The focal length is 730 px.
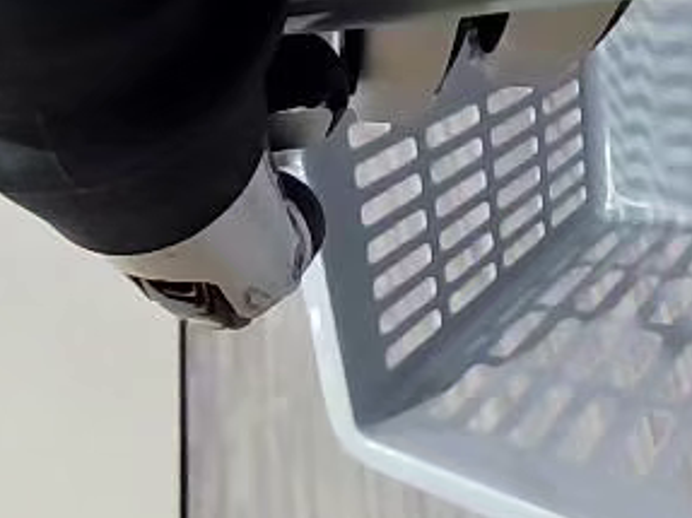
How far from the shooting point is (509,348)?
12.07 inches

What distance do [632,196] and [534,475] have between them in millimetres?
175

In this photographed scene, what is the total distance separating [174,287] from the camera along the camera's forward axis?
0.096 m

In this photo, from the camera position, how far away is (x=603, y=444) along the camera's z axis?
0.260 metres

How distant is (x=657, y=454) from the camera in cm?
25.3

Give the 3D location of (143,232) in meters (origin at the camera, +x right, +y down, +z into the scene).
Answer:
(-0.022, -0.003, 0.078)

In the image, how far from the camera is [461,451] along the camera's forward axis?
0.270 m

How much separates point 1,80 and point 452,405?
25.2 centimetres

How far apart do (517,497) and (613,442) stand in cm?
3.9

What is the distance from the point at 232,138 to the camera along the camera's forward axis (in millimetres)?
72

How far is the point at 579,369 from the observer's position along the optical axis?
11.46 inches

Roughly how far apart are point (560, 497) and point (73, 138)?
0.224 m

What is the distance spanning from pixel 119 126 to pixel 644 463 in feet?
0.766

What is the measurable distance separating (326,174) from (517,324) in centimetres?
11.7

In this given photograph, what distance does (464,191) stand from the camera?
0.312 meters

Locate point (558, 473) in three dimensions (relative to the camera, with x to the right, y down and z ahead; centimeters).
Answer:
(6.9, 6.9, 25.5)

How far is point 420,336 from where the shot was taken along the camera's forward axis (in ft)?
0.976

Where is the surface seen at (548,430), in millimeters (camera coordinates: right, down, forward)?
(70, 59, 271)
